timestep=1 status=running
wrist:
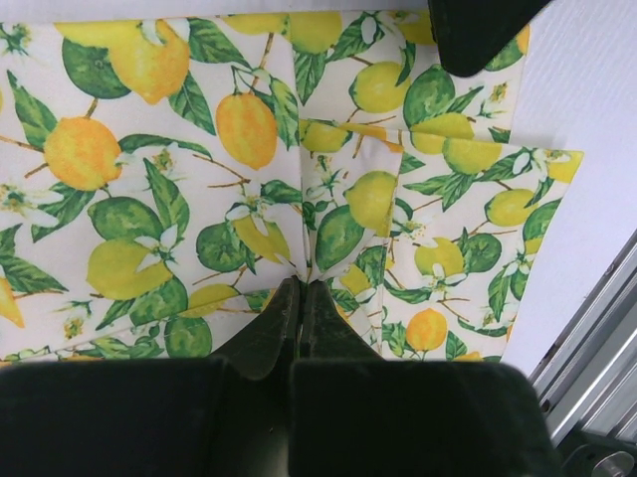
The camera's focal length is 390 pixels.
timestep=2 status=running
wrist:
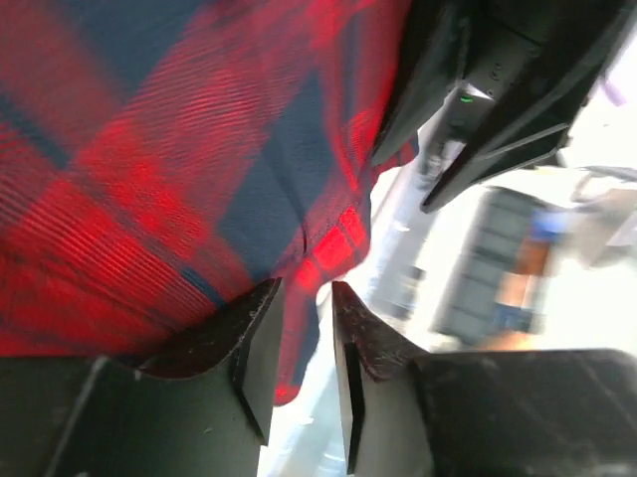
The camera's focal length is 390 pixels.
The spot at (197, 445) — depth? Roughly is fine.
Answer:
2 in.
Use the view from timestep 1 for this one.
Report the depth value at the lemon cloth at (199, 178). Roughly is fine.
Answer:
6 in.
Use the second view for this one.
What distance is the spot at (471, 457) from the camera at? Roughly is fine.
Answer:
1 in.
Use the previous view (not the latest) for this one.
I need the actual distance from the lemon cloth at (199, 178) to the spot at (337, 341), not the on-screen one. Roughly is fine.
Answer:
3 in.
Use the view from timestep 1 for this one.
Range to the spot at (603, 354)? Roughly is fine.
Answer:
9 in.
